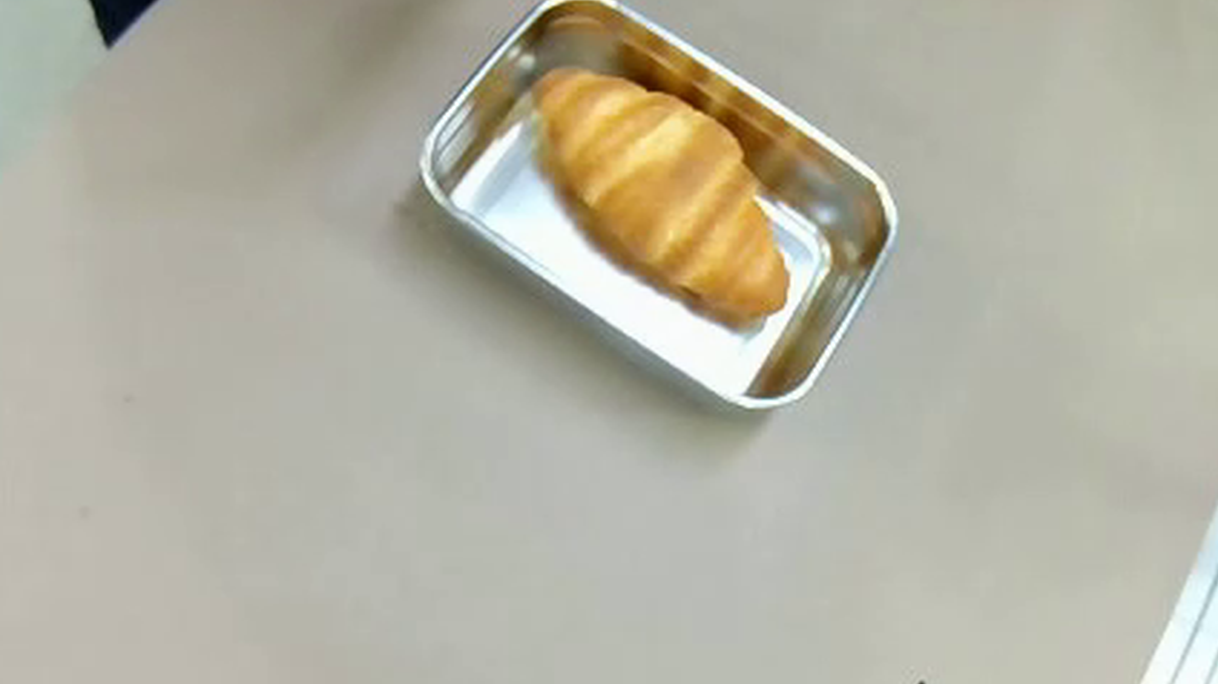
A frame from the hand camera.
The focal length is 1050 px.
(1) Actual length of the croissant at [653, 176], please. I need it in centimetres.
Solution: approx. 13.0 cm
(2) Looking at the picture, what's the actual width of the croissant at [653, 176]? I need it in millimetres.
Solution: approx. 73 mm
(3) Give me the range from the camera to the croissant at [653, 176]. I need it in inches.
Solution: approx. 17.1 in
